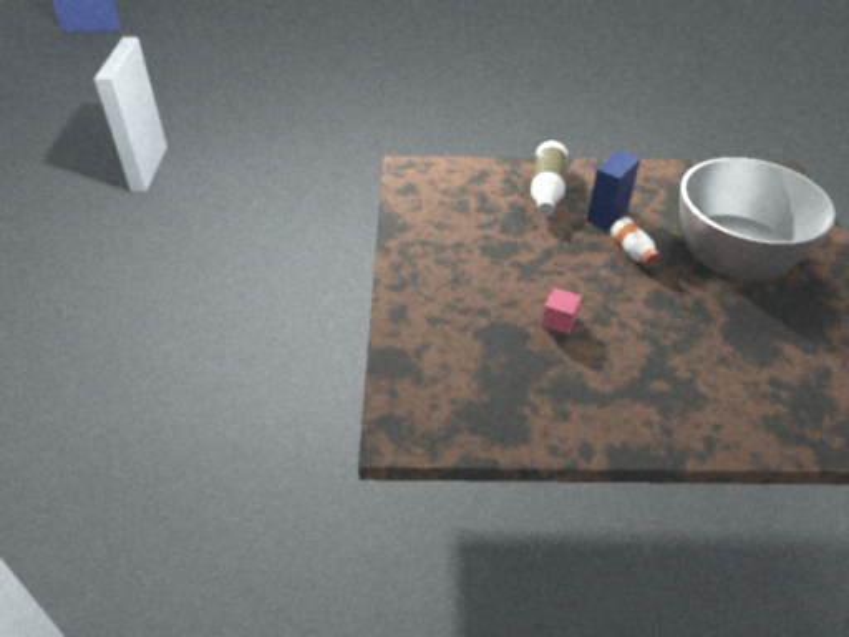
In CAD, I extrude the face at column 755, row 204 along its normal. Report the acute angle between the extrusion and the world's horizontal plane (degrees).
around 22°
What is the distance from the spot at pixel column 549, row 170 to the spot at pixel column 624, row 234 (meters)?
around 0.191 m
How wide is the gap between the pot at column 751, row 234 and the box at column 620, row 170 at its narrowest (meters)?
around 0.079 m
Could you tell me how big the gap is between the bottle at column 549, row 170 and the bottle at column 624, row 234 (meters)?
around 0.103 m
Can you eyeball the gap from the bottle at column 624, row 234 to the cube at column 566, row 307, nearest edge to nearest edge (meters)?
around 0.163 m
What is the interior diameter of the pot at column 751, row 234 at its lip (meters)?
around 0.228 m
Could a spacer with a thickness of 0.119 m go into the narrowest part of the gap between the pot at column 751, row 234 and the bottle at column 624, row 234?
no
